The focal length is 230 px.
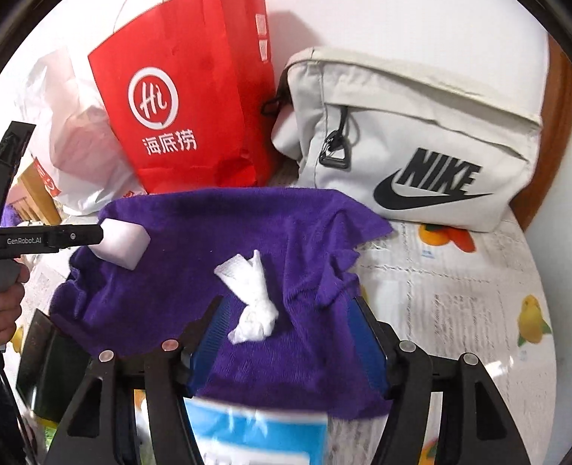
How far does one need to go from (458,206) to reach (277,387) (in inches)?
9.85

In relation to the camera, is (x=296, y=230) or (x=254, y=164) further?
(x=254, y=164)

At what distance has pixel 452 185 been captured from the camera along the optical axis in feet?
0.619

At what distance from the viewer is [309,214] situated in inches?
9.49

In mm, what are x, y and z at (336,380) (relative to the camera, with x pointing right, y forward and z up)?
(35, 133, -101)

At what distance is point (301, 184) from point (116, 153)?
32.0 cm

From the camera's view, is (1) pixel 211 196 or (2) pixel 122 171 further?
(2) pixel 122 171

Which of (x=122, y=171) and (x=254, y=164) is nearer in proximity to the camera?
(x=254, y=164)

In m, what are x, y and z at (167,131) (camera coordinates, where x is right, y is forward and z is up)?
(-0.148, 0.242, 0.127)

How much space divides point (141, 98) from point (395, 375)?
1.113 ft

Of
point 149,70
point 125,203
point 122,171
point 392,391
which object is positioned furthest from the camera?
point 122,171

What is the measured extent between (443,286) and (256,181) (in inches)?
9.69

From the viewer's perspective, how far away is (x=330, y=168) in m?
0.230

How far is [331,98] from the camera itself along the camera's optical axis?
195 mm

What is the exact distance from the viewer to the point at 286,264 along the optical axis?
0.704 feet

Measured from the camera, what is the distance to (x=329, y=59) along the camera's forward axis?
168mm

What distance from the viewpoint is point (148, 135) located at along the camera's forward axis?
252 millimetres

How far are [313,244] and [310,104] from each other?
5.67 inches

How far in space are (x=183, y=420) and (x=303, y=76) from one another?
0.260m

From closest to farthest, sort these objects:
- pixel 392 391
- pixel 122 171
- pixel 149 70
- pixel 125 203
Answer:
pixel 392 391 → pixel 149 70 → pixel 125 203 → pixel 122 171

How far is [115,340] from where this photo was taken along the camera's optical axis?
0.563 ft

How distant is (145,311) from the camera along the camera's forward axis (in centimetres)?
19.5

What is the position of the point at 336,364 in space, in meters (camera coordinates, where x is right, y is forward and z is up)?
(0.036, 0.143, -0.094)
